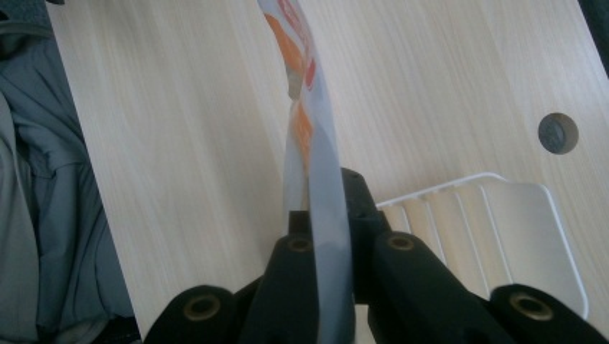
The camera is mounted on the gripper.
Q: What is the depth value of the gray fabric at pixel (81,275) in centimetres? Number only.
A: 39.0
